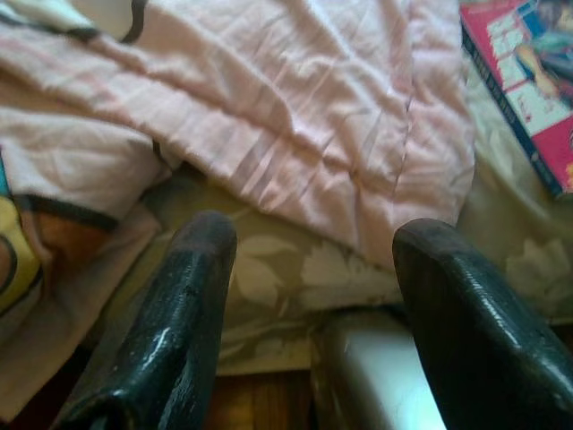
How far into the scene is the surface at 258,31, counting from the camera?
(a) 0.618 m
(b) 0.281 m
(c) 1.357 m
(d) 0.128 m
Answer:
b
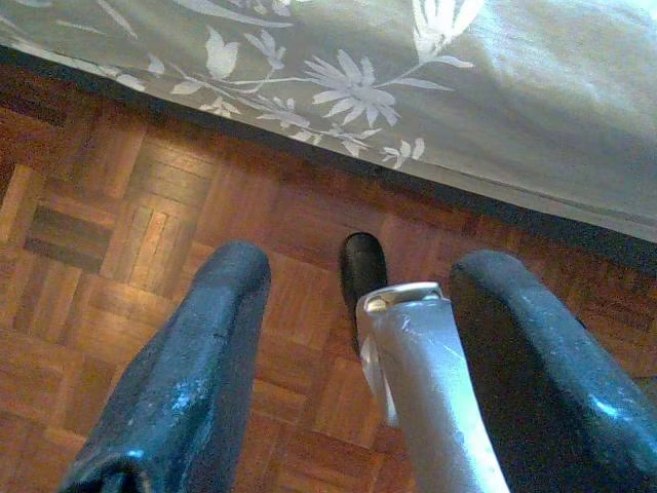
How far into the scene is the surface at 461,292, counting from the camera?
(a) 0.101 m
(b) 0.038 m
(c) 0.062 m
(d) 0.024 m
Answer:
a
